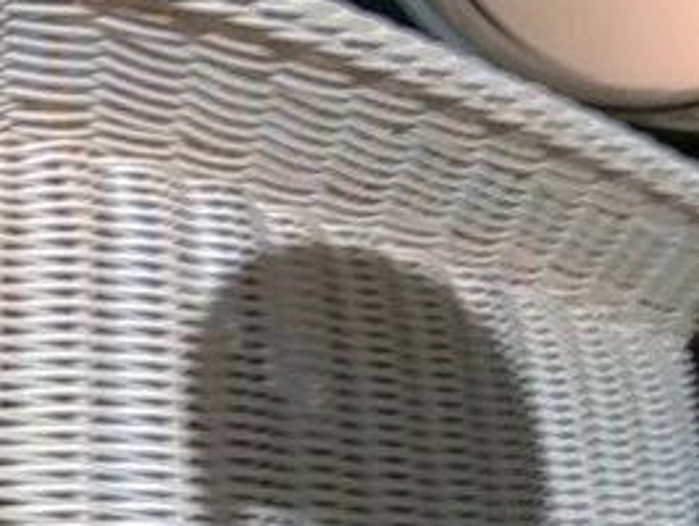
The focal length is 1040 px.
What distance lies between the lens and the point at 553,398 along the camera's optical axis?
13.78 inches

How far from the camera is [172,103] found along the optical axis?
28.2 centimetres

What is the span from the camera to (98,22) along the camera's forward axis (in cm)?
25.8

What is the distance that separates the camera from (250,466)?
0.268m

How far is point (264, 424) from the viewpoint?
276mm

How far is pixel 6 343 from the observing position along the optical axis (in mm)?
241

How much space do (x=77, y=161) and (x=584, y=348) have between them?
19.2 cm

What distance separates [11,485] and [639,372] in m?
0.242

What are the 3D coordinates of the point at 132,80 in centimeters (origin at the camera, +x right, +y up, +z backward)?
(-5.7, 4.7, -27.3)

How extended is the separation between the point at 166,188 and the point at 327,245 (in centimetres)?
5.4

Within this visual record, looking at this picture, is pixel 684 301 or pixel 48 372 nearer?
pixel 48 372

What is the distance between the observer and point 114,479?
9.59 inches

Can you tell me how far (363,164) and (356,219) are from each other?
0.020 m

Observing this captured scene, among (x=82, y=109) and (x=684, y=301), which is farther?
(x=684, y=301)

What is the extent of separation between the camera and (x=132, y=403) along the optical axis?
0.838ft

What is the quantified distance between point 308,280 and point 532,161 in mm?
82

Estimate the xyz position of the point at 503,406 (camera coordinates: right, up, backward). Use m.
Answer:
(0.049, -0.046, -0.333)

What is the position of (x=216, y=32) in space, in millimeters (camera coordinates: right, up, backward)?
(-34, 58, -270)

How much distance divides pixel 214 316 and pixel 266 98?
0.202 ft

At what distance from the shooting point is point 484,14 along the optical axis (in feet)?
1.465

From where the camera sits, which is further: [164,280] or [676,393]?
[676,393]
